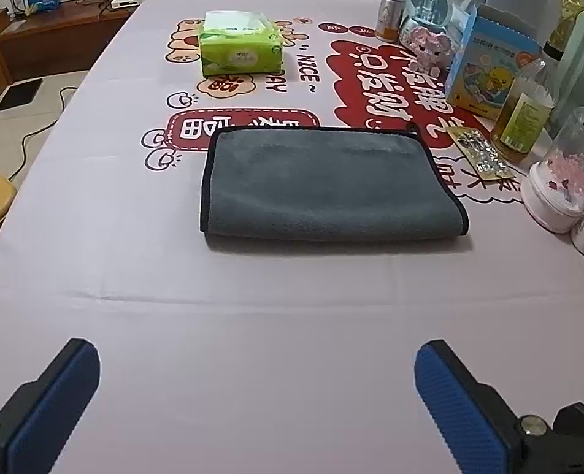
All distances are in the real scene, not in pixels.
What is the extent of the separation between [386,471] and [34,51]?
101.84 inches

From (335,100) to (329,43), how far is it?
218mm

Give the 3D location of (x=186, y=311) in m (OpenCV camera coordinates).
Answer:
(-0.100, 0.071, 0.346)

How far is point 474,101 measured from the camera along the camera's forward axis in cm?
58.3

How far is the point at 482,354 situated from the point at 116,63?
739 millimetres

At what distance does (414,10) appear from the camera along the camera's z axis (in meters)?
0.66

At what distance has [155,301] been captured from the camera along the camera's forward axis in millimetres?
348

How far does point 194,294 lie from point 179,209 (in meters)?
0.11

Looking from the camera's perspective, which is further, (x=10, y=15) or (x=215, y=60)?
(x=10, y=15)

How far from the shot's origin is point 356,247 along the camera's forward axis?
40.7cm

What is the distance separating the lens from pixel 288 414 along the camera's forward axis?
30.0 cm

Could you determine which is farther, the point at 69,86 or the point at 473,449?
the point at 69,86

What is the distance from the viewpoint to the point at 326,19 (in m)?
0.77

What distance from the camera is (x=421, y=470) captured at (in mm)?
276

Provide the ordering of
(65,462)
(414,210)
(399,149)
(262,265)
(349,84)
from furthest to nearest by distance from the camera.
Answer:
(349,84) → (399,149) → (414,210) → (262,265) → (65,462)

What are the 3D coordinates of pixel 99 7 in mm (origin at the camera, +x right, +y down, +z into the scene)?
(-1099, -1374, 1716)

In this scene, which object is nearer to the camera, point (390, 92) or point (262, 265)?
point (262, 265)

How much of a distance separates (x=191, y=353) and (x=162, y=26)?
716 millimetres

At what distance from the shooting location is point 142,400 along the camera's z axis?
0.953 feet

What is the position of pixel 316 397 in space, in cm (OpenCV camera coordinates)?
(2.4, 14.1, 31.1)

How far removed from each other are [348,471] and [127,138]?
48.2 centimetres

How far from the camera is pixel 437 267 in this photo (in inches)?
15.88

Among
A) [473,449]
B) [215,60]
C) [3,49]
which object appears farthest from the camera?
[3,49]
